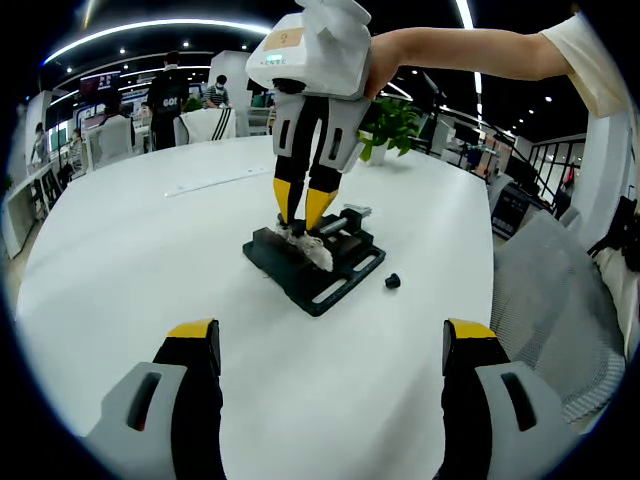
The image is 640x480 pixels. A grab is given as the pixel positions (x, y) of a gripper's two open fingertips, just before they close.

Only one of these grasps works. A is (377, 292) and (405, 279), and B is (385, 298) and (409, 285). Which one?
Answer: A

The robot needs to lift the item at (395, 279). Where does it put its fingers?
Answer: [[378, 290], [402, 279]]

